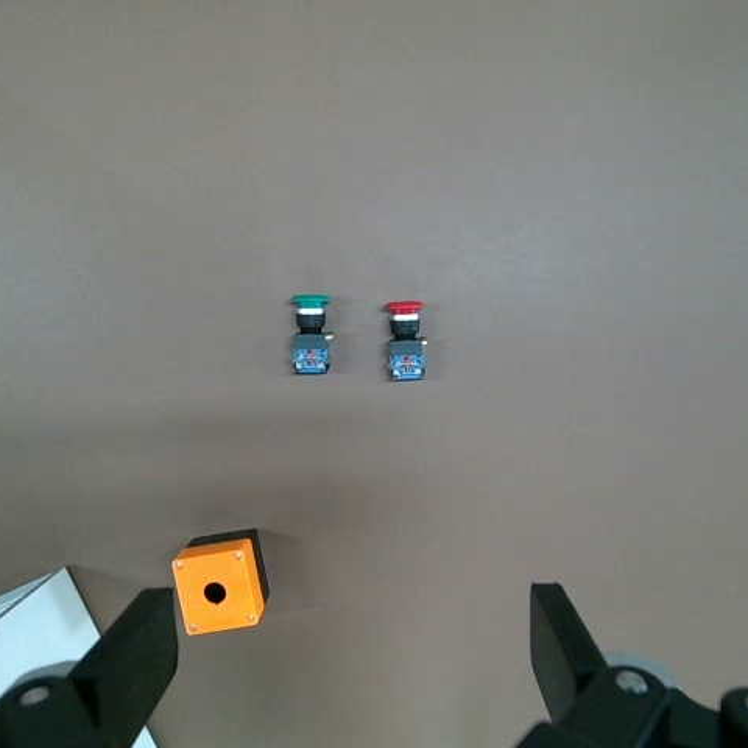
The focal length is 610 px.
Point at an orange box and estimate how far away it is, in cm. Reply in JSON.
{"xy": [222, 583], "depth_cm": 58.9}
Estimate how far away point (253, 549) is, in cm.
62.1
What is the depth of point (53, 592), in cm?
61.1
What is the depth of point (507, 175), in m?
0.611
